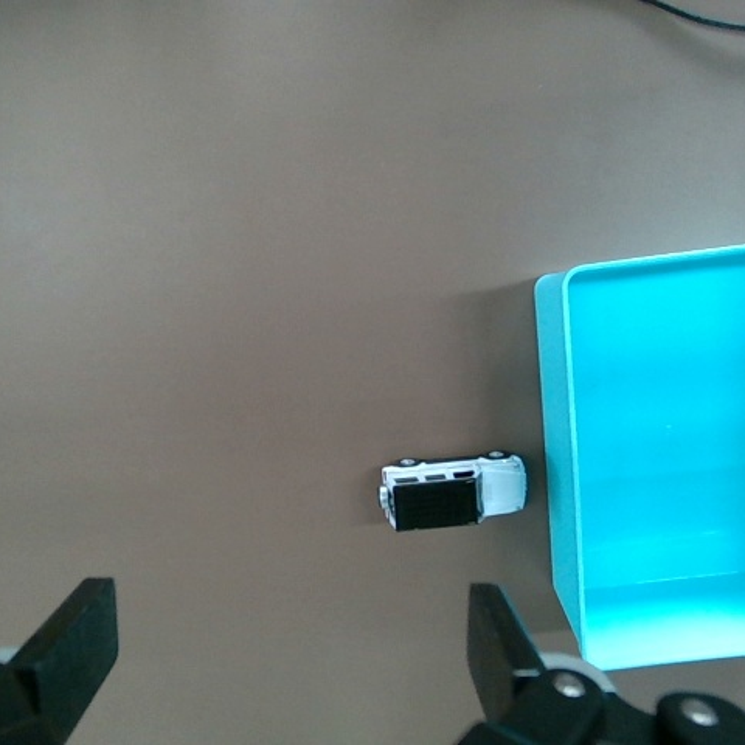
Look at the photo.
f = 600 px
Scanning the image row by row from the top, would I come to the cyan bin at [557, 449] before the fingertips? Yes.
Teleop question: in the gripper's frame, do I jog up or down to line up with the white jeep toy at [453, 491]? To aim directly at the white jeep toy at [453, 491], the end effector must shift, in its own frame, down.
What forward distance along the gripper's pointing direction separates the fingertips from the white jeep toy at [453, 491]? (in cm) Roughly 33.4 centimetres.
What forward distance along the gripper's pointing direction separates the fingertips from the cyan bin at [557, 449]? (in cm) Roughly 33.1 centimetres.
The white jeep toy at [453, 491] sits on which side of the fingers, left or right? I'm going with right.
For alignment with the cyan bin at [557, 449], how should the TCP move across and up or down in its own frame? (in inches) To center the cyan bin at [557, 449] on the tool axis, the gripper moves 7.8 inches right and 1.6 inches down.
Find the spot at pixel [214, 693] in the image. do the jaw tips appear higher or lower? The jaw tips are higher in the image.
